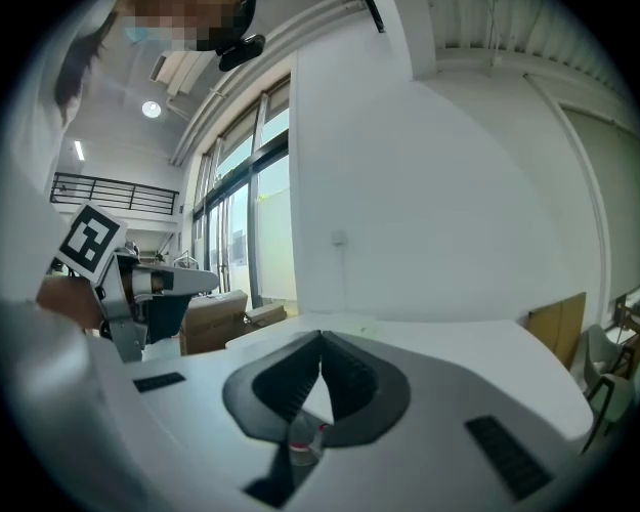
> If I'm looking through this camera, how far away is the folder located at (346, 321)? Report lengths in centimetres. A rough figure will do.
67 cm
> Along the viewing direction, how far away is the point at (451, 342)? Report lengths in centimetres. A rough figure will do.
42 cm
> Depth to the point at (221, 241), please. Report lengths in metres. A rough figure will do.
2.31 m
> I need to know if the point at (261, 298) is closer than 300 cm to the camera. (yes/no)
yes
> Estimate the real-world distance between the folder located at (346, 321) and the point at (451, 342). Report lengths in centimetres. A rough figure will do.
44 cm
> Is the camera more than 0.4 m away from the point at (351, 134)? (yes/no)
yes
